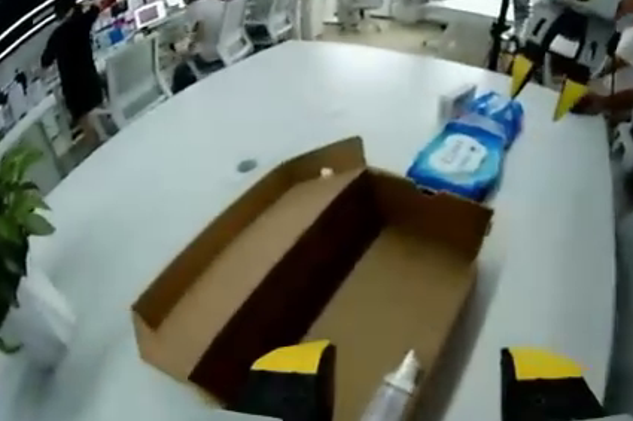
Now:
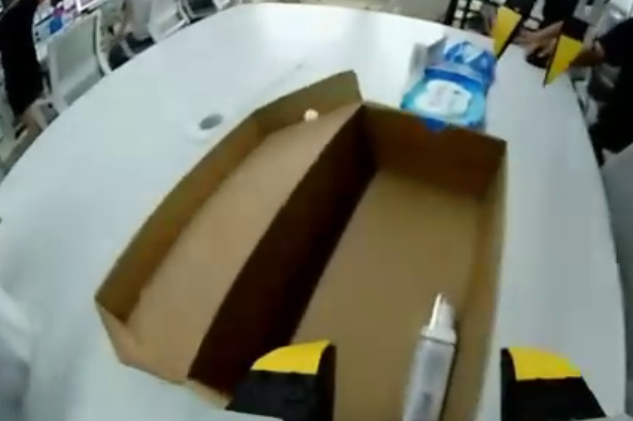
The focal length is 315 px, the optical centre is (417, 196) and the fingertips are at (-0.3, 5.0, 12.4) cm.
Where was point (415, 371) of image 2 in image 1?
[373, 410]
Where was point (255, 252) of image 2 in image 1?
[255, 292]
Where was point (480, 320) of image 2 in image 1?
[446, 373]
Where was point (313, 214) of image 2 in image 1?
[312, 265]
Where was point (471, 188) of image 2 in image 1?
[462, 249]
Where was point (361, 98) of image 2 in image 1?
[365, 164]
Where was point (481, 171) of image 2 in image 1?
[471, 235]
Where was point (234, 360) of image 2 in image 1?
[232, 375]
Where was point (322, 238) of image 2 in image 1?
[322, 284]
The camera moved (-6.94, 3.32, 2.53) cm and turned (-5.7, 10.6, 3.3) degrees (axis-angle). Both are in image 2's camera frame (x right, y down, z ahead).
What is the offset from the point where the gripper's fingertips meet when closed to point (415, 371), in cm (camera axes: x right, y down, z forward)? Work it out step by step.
In image 1: (373, 410)
Lens distortion: too large to triangulate
Depth ≈ 20.1 cm
Right of the camera ≈ -0.1 cm
Down from the camera ≈ 12.5 cm
Offset = (right, down, depth) - fingertips = (-0.1, 12.5, 20.1) - (-0.3, 5.0, 12.4) = (0.2, 7.5, 7.7) cm
Between the fingers? no
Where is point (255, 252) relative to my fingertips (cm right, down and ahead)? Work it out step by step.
In image 1: (255, 292)
Lens distortion: too large to triangulate
Depth ≈ 18.4 cm
Right of the camera ≈ -10.6 cm
Down from the camera ≈ 3.6 cm
Offset = (right, down, depth) - fingertips = (-10.6, 3.6, 18.4) - (-0.3, 5.0, 12.4) = (-10.3, -1.4, 6.0) cm
Between the fingers? no
